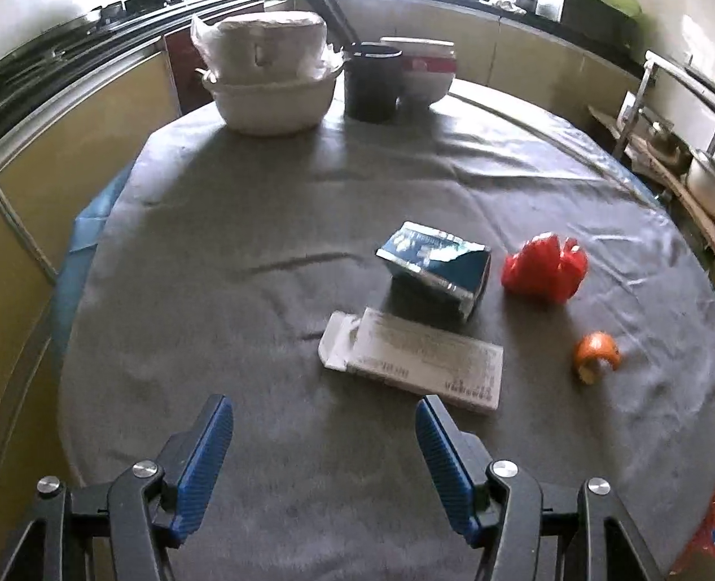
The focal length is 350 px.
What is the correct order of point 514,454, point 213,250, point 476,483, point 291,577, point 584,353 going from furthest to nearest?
point 213,250
point 584,353
point 514,454
point 291,577
point 476,483

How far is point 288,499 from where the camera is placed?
171 mm

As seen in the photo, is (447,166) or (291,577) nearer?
(291,577)

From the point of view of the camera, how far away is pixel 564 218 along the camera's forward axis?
35.5cm

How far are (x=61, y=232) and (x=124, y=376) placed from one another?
31.7cm

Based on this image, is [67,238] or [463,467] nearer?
[463,467]

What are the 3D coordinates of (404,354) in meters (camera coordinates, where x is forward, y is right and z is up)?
(0.216, 0.030, -0.040)

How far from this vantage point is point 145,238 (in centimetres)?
28.3

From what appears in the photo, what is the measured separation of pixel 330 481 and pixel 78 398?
19.2 cm

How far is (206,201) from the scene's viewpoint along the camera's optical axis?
320 millimetres

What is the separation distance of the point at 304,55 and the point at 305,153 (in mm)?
124

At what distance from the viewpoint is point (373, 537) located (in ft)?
0.530

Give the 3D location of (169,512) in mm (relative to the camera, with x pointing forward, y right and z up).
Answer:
(58, -42, -50)

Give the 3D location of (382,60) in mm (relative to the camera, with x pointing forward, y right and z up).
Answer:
(386, 41, 304)

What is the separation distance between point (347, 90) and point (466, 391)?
0.416 m

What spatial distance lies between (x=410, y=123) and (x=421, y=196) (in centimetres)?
17.7

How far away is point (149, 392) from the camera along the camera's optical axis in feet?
0.655

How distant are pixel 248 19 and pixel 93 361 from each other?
395 mm

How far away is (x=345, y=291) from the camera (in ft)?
0.871

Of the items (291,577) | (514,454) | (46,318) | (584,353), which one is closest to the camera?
(291,577)

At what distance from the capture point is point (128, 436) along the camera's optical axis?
17.8 cm

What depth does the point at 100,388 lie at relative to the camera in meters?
0.193
